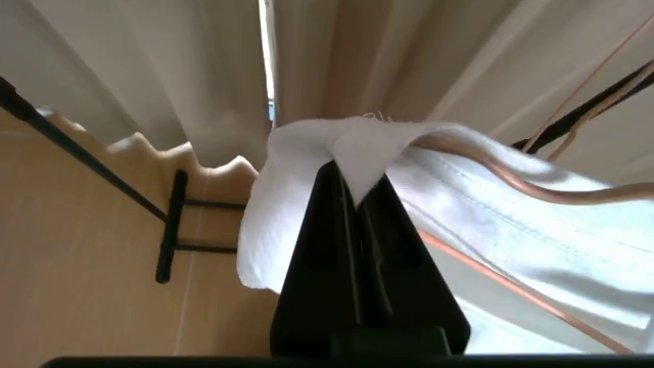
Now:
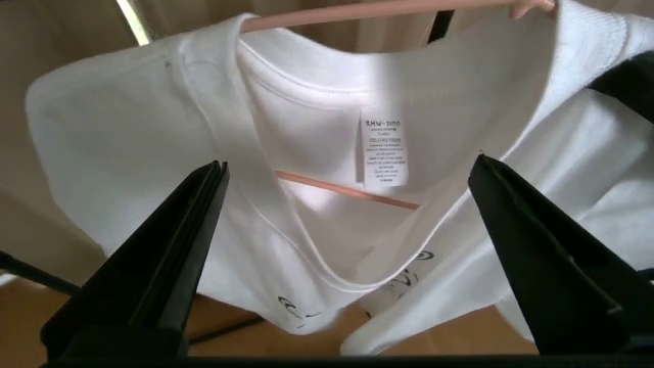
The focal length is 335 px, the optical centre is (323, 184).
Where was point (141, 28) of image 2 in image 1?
out of view
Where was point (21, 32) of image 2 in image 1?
out of view
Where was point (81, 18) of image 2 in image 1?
out of view
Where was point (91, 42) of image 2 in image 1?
out of view
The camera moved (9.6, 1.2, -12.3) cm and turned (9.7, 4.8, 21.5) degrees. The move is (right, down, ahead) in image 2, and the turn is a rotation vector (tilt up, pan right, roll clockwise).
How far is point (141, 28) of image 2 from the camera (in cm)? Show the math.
Match in image 1: out of view, so can't triangulate
Depth by eye ≈ 61.8 cm
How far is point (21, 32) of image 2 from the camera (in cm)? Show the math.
Match in image 1: out of view, so can't triangulate
Depth by eye ≈ 56.3 cm
